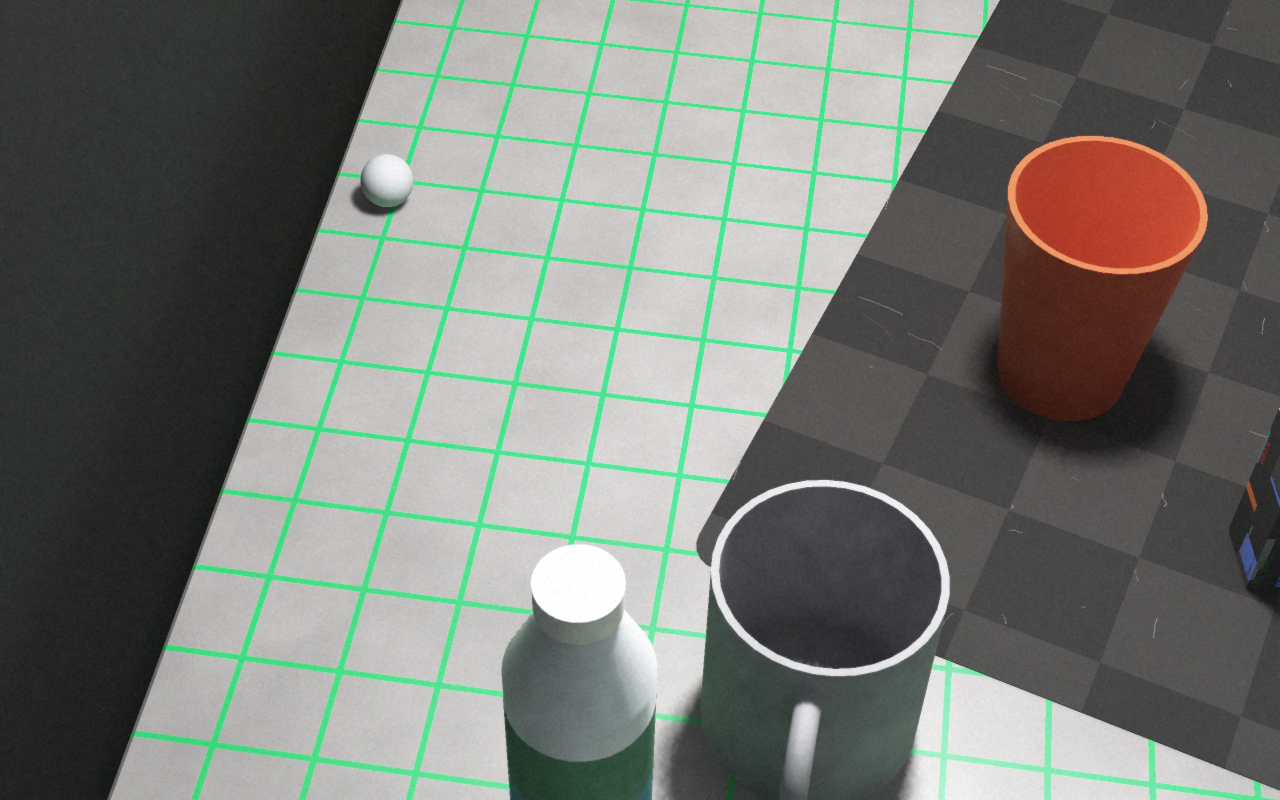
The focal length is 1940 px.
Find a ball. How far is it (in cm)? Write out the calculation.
Position in the image: (386, 180)
Opposite edges: (360, 180), (412, 180)
Span in the image = 412 - 360 = 52 px
Real span ~ 2.5 cm
Depth = focal length * real span / span in the image = 1940 * 2.5 / 52 = 93.3 cm
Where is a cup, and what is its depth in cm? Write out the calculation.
Position in the image: (1077, 306)
Opposite edges: (1009, 394), (1139, 144)
Span in the image = sqrt((1139 - 1009)**2 + (394 - 144)**2) = 282 px
Real span ~ 12.6 cm
Depth = focal length * real span / span in the image = 1940 * 12.6 / 282 = 86.7 cm
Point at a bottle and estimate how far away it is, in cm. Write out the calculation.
Position in the image: (579, 686)
Opposite edges: (501, 672), (656, 672)
Span in the image = 656 - 501 = 155 px
Real span ~ 5.2 cm
Depth = focal length * real span / span in the image = 1940 * 5.2 / 155 = 65.1 cm
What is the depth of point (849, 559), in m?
0.767
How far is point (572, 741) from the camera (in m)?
0.644
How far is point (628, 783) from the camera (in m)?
0.678
